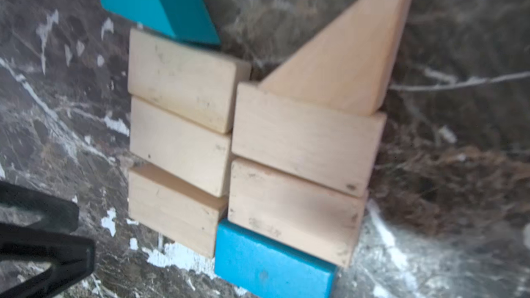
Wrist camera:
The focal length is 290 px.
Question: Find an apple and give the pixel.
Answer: no apple visible

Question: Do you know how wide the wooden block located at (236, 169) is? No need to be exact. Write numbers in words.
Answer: thirty millimetres

